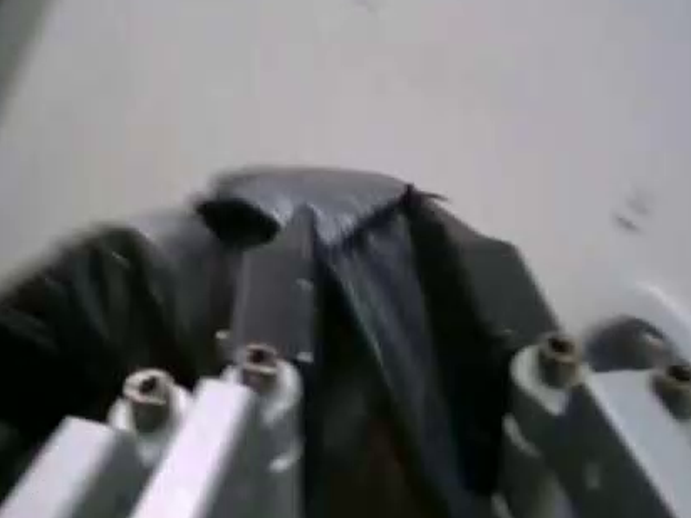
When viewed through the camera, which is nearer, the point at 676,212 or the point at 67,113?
the point at 676,212

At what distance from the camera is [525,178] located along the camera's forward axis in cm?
46.1

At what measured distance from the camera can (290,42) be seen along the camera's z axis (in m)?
0.56

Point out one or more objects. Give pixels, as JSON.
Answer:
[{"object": "bag", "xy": [364, 381]}]

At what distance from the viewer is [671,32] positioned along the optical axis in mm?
434

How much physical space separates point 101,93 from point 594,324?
0.58 metres

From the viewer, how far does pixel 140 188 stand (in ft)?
2.00

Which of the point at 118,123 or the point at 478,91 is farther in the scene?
the point at 118,123

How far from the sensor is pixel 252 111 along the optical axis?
1.867ft

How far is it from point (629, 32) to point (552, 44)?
5.7 centimetres

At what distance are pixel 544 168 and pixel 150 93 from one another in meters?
0.44

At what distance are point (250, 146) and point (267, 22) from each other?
10.5 centimetres

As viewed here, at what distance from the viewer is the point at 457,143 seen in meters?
0.49

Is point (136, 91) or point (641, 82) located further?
point (136, 91)

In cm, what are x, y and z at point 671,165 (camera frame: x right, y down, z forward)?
(24.4, -5.3, 42.4)

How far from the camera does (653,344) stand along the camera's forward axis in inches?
14.82

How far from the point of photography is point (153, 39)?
24.98 inches

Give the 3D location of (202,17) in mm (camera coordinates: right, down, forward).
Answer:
(-166, -209, 612)
